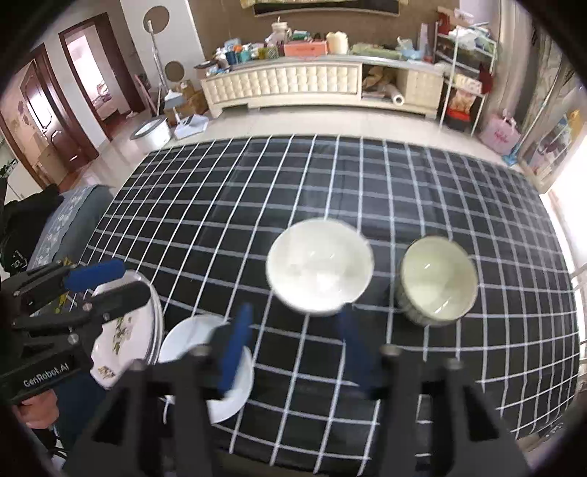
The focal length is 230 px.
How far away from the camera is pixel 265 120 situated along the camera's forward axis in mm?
1373

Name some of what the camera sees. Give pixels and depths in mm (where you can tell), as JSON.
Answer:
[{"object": "grey cushioned seat", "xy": [74, 217]}, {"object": "white bowl", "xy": [319, 271], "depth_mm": 283}, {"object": "patterned bowl", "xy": [437, 280], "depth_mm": 251}, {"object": "white plate", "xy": [190, 337], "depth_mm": 224}]

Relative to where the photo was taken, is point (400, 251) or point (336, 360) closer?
point (336, 360)

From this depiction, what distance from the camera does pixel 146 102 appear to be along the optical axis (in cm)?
143.5

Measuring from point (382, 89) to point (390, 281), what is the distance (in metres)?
1.675

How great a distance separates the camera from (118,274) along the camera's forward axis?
0.143 meters

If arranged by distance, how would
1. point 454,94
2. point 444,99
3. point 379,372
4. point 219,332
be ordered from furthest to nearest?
point 444,99 > point 454,94 > point 219,332 > point 379,372

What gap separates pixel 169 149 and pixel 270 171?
1.227 ft

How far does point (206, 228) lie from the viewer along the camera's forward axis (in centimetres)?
35.5

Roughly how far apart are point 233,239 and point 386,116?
1508 mm

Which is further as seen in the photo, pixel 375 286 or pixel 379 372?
pixel 375 286

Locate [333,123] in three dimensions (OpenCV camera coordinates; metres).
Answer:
(0.252, -0.801, 1.257)

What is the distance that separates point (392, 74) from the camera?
1.219 m

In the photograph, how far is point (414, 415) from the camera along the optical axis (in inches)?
1.69

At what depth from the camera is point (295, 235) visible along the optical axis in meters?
0.263

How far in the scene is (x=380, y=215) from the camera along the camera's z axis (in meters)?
0.327

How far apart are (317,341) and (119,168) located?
2.167m

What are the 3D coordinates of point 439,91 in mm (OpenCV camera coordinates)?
(1024, -1108, 1035)
